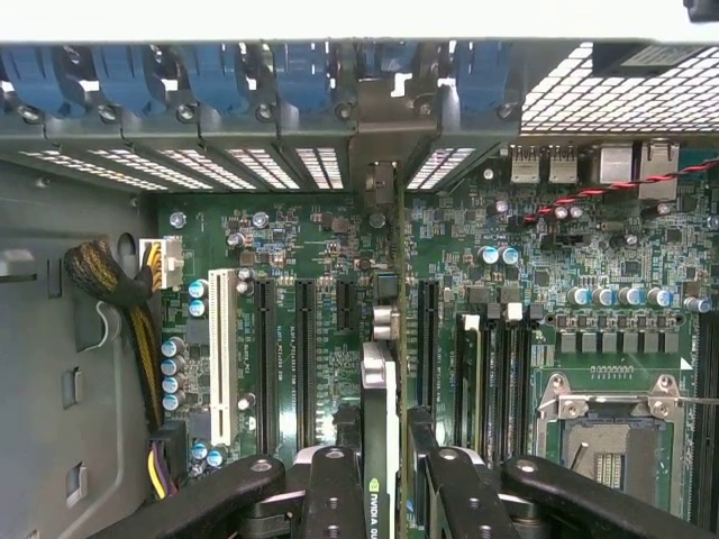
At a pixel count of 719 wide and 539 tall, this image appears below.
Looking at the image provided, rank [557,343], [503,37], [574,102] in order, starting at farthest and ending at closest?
[557,343]
[574,102]
[503,37]

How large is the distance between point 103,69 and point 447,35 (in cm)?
7.7

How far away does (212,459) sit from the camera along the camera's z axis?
0.222m

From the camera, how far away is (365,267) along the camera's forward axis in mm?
224

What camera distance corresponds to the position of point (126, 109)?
112 millimetres

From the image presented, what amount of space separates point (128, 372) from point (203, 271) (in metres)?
0.059

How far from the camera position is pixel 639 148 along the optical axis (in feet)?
0.631

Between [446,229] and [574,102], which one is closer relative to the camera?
[574,102]

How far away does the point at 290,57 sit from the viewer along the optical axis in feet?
0.322

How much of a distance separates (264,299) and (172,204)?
0.067 m

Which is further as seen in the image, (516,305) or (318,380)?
(318,380)

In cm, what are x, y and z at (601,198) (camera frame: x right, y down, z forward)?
(12.2, -3.8, 22.0)

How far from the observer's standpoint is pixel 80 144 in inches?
4.72

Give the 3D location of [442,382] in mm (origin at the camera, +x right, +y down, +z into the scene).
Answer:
(43, 55, 226)

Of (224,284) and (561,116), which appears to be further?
(224,284)

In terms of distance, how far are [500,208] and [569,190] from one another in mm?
35

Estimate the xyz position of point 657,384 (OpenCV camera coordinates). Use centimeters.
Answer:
(15.4, 5.7, 22.5)

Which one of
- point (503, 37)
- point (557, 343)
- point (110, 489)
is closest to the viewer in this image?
point (503, 37)

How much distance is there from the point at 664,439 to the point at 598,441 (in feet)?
0.116

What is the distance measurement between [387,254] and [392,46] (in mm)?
129

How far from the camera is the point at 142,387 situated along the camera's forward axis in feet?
0.720

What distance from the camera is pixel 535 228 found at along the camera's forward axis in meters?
0.223

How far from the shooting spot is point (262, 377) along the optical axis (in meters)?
0.225
